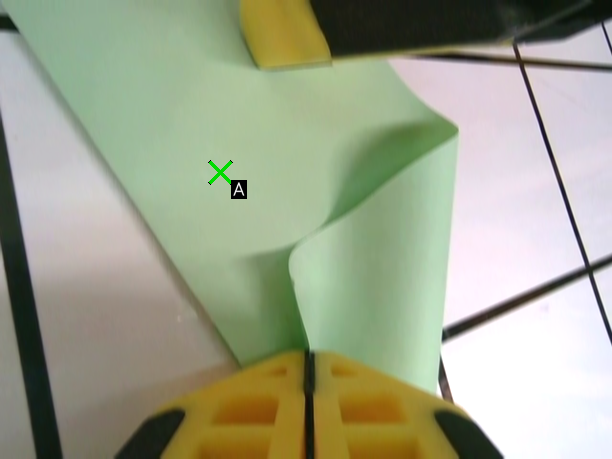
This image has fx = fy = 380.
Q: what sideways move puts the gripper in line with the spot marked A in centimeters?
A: left: 2.3 cm
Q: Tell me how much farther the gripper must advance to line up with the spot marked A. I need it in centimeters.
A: approx. 2.6 cm
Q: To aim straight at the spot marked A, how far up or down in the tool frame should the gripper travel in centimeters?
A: up: 4.2 cm
